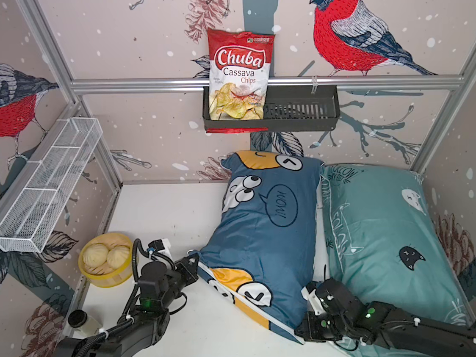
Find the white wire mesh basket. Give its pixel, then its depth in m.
(29, 226), 0.710 m
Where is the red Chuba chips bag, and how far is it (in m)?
(240, 62), 0.845 m
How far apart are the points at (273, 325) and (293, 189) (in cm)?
42.7
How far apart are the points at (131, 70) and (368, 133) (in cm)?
82.7
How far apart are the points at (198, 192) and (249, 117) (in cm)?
47.1
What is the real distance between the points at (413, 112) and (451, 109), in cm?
10.9
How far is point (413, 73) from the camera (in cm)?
95.3
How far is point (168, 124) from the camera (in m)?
1.089
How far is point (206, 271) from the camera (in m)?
0.866
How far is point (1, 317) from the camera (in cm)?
69.8
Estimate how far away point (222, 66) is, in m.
0.846
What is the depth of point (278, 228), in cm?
90.1
